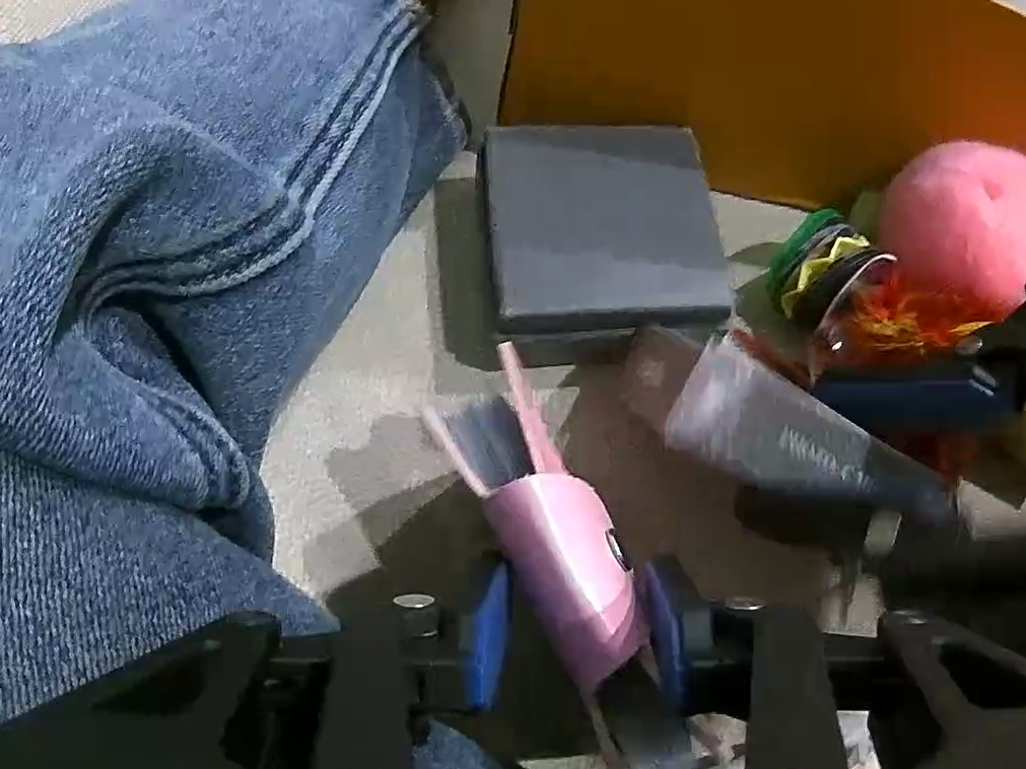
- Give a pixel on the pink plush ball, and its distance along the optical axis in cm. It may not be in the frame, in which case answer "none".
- (x=980, y=221), 21 centimetres
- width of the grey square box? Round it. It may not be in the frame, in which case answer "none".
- 7 centimetres
